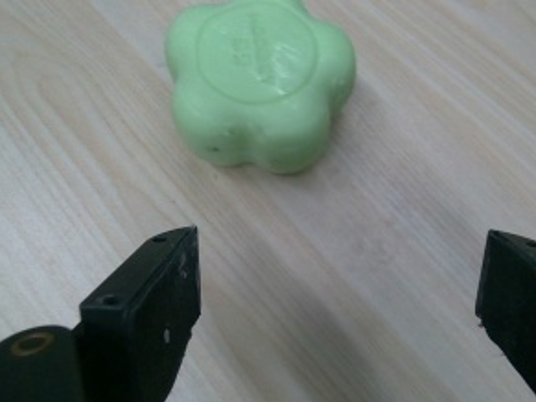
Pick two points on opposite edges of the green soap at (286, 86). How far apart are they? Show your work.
Actual size ~ 5.7 cm
Opposite edges: (175, 86), (352, 86)
Size in pixels = 352 - 175 = 177 px
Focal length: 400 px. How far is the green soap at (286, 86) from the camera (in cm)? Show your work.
Distance from the camera = focal length * actual size / size in pixels = 400 * 5.7 / 177 = 12.9 cm
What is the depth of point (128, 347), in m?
0.063
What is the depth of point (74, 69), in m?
0.161
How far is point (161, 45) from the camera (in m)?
0.165
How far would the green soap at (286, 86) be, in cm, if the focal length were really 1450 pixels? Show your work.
Distance from the camera = focal length * actual size / size in pixels = 1450 * 5.7 / 177 = 46.7 cm
